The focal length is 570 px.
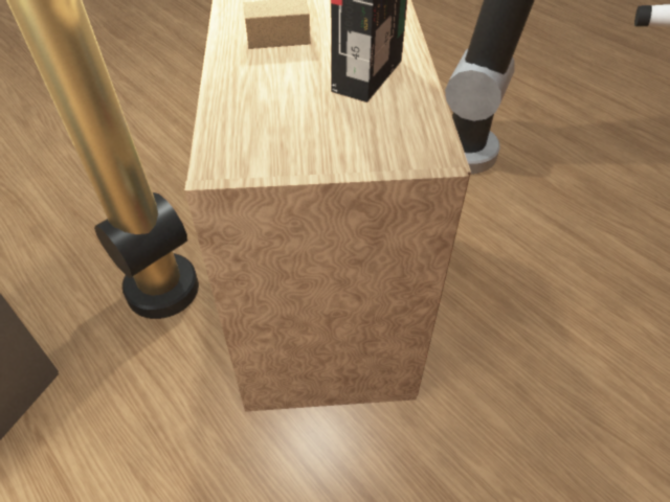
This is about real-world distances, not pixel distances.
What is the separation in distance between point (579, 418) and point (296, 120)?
59.6 cm

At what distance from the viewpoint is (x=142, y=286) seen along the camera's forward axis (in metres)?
0.905

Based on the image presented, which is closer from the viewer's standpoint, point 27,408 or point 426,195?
point 426,195

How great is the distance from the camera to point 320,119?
562mm

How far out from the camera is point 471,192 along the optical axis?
1.128 m

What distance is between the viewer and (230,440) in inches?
31.34

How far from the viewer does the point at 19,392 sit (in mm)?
800

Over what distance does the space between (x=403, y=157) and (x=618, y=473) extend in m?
0.557

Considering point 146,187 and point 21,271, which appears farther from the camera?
point 21,271

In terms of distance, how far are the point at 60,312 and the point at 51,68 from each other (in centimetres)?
46.0

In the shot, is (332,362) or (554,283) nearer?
(332,362)

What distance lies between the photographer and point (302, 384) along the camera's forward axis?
775 mm

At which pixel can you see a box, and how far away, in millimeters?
(276, 23), 631 millimeters

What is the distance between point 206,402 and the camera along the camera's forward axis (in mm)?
834

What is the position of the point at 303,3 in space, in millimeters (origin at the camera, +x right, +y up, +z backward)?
(-36, 281, -643)

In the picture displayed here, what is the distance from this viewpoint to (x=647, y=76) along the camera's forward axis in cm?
140.1

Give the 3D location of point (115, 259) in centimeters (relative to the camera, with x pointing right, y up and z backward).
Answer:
(-33.1, -1.3, -85.5)

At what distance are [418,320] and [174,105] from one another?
0.907m
